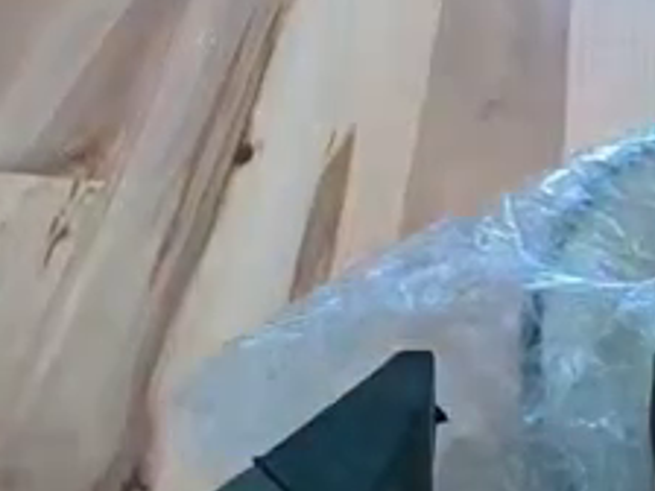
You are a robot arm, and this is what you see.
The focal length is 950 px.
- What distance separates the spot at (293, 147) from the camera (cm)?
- 27.5 cm
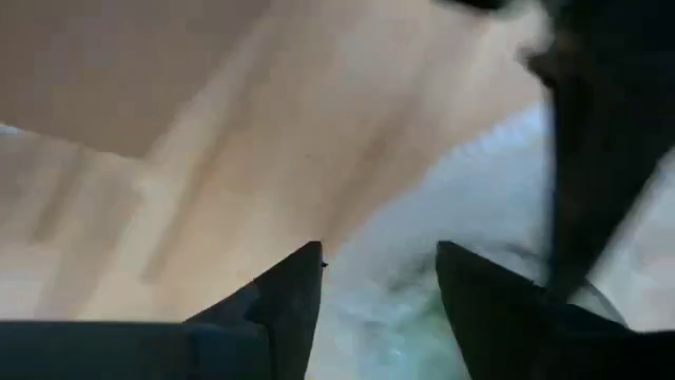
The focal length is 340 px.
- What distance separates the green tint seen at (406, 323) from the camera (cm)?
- 20.8 cm
